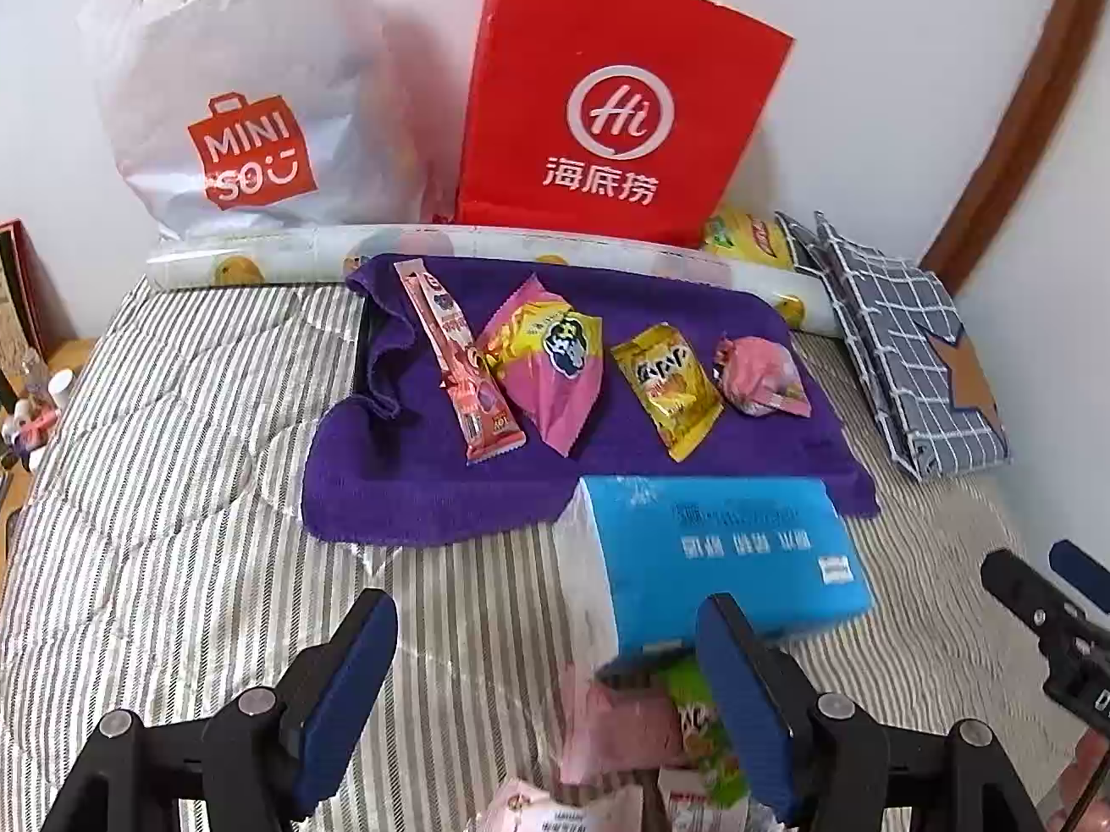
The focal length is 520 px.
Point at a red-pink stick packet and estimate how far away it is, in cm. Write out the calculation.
Position in the image: (462, 362)
Edge pixels: (430, 273), (499, 454)
Span in pixels = sqrt((499 - 430)**2 + (454 - 273)**2) = 194 px
True span ~ 11.1 cm
Depth = focal length * true span / span in pixels = 520 * 11.1 / 194 = 29.8 cm
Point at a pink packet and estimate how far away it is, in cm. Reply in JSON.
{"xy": [760, 376], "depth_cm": 33.9}
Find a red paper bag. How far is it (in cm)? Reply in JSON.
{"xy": [611, 101], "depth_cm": 33.0}
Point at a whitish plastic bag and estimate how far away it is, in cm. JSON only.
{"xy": [240, 85], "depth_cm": 23.1}
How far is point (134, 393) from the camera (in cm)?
27.4
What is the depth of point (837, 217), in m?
0.551
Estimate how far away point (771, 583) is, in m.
0.227
